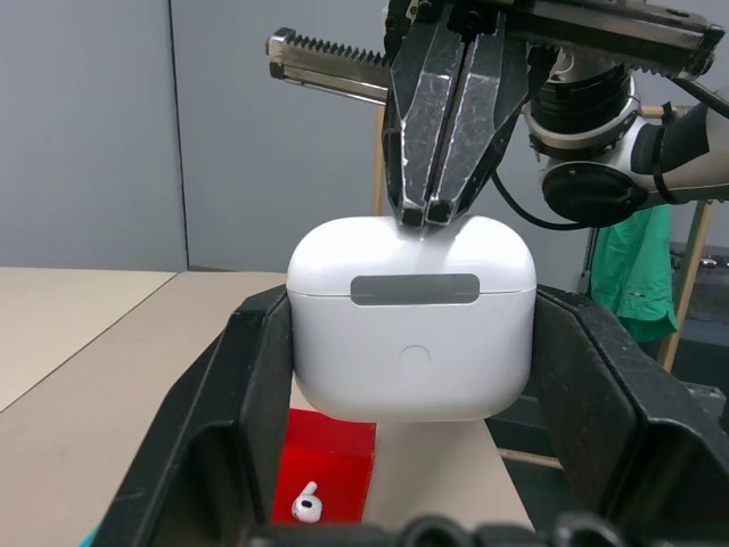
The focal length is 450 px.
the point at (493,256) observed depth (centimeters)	8.6
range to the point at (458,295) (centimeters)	8.7
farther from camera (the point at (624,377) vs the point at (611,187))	point at (611,187)
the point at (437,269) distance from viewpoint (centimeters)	8.6
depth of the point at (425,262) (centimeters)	8.6
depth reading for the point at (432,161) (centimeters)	8.7
